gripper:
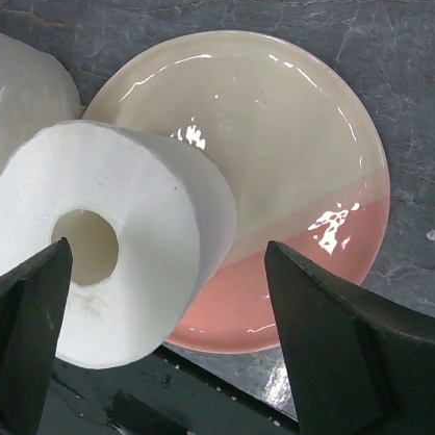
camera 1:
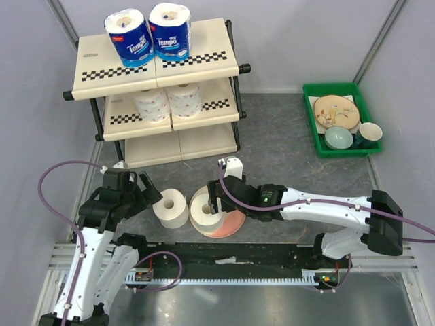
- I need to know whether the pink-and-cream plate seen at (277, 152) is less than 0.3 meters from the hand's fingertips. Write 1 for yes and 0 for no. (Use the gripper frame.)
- 1
